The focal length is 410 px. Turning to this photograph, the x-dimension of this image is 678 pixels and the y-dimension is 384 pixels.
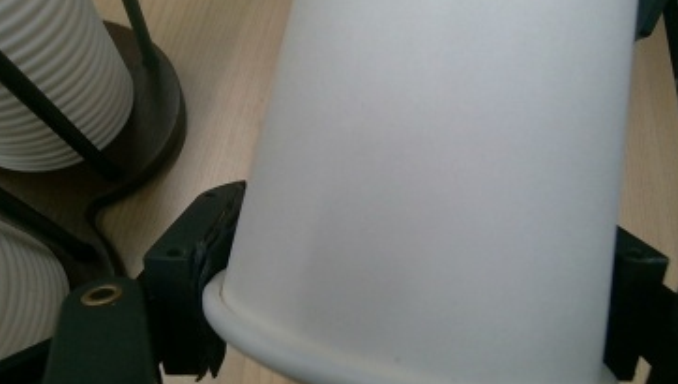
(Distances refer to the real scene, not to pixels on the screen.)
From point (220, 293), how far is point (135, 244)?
13.5 centimetres

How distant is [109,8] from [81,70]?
0.355 ft

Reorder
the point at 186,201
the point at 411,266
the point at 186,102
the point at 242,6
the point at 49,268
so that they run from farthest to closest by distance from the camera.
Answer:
the point at 242,6
the point at 186,102
the point at 186,201
the point at 49,268
the point at 411,266

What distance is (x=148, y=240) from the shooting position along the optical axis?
0.185 metres

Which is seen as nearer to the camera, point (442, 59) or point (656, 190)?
point (442, 59)

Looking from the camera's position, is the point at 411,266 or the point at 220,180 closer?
the point at 411,266

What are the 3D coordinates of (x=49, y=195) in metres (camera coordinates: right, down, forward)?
(-0.127, 0.002, 0.176)

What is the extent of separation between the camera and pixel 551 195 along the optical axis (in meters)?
0.056

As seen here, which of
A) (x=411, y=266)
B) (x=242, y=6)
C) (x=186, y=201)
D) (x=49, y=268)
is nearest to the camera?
(x=411, y=266)

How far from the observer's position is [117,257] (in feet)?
0.583

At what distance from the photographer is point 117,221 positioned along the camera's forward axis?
18.7 centimetres

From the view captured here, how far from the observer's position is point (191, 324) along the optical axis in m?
0.068

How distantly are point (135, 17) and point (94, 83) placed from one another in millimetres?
39

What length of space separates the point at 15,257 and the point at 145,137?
0.079 metres

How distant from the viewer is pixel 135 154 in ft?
0.622

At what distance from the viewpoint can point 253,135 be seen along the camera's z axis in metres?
0.215

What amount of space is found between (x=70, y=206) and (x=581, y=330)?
193 mm

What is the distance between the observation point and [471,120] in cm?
5.5

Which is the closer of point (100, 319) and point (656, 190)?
point (100, 319)

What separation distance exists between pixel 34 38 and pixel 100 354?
0.128 meters

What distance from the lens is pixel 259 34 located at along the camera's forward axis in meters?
0.244

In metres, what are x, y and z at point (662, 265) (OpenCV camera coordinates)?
(0.056, 0.013, 0.069)

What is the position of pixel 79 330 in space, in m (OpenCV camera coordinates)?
(-0.037, 0.020, 0.056)
